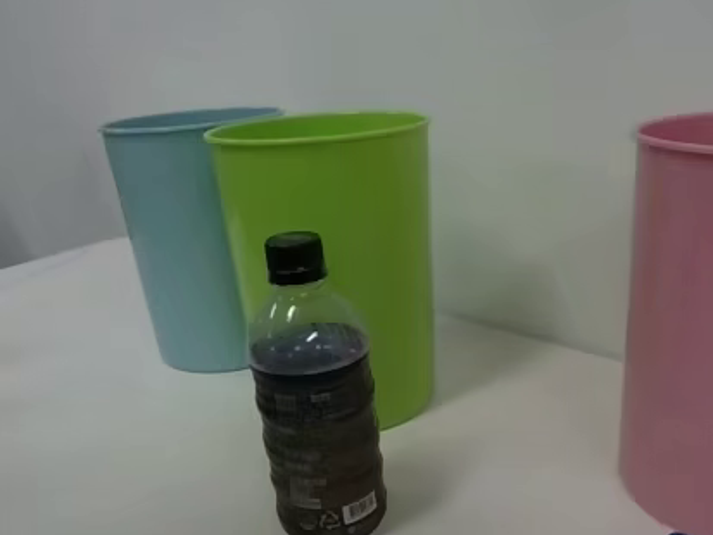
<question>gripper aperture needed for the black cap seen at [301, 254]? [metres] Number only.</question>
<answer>0.029</answer>
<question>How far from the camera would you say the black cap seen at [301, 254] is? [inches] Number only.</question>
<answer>13.6</answer>
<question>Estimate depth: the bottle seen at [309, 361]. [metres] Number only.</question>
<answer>0.356</answer>
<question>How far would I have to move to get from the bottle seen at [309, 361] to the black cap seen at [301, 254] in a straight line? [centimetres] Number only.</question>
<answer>5.5</answer>
